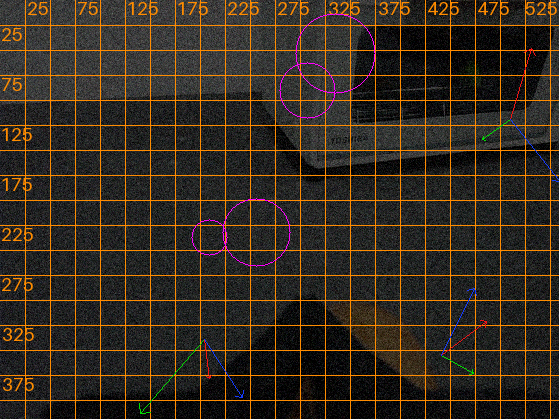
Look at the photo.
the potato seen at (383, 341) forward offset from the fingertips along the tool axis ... 0.07m
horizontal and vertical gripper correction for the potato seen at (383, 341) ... right: 0.04m, down: 0.05m
